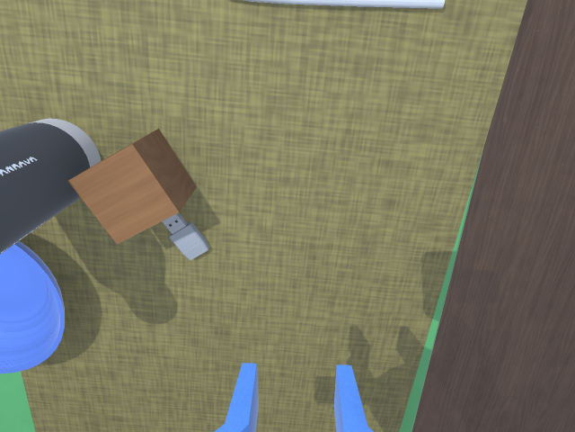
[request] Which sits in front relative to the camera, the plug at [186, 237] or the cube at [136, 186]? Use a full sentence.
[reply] Out of the plug at [186, 237] and the cube at [136, 186], closest to the camera is the cube.
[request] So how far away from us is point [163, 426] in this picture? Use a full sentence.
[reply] In camera coordinates, point [163, 426] has a depth of 0.349 m.
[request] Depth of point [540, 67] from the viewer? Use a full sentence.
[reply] The distance from the camera to point [540, 67] comes out to 0.985 m.
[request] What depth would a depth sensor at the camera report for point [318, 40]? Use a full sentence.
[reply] The range from the camera to point [318, 40] is 0.222 m.
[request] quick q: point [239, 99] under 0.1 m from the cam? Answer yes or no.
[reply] no
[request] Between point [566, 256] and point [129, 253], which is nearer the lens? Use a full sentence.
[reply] Out of point [129, 253] and point [566, 256], closest to the camera is point [129, 253].
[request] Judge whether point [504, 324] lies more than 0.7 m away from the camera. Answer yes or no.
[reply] yes
